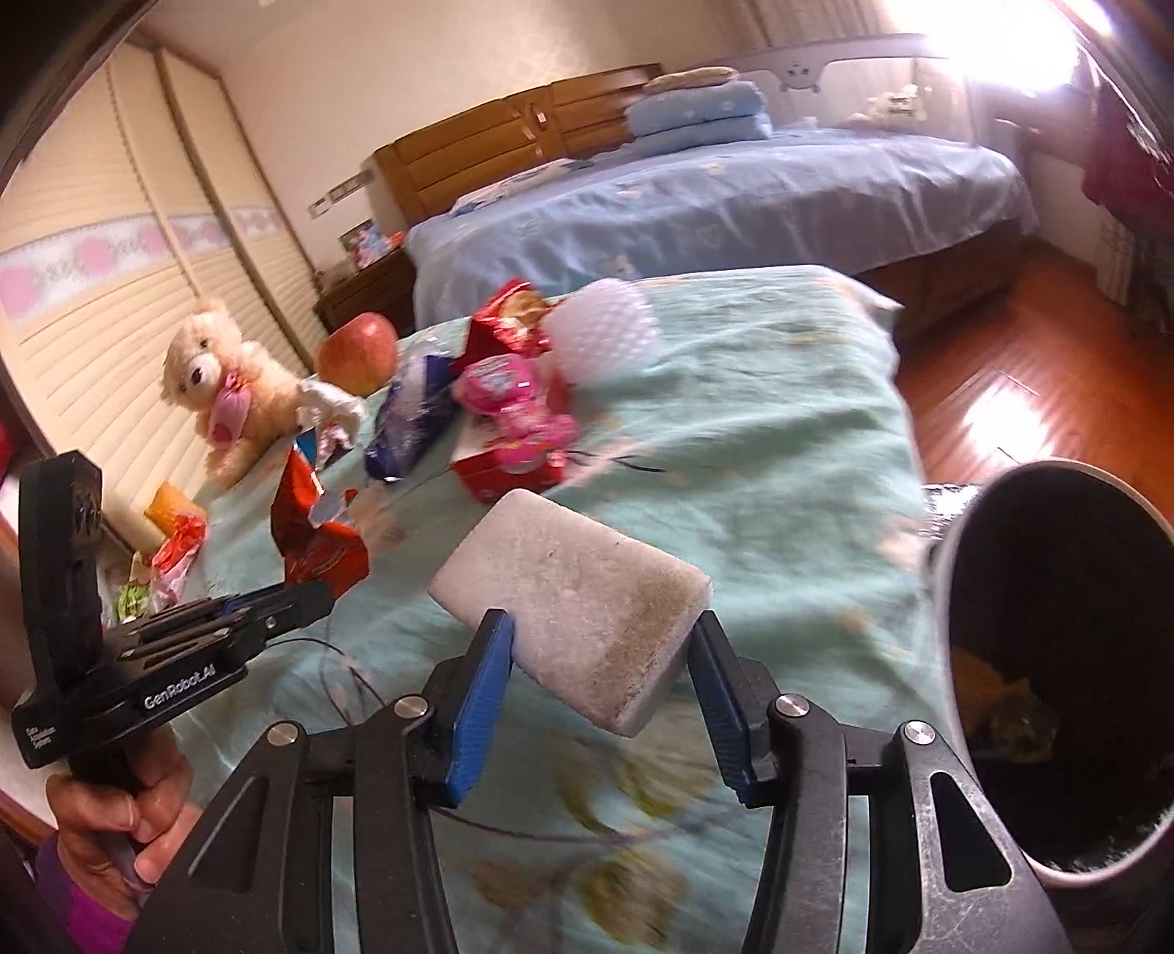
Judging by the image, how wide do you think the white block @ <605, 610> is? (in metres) approximately 0.045 metres
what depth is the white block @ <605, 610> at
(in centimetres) approximately 11.2 centimetres
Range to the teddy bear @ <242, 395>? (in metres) approximately 0.382 metres
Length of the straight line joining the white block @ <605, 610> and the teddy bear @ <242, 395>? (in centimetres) approximately 50.4 centimetres
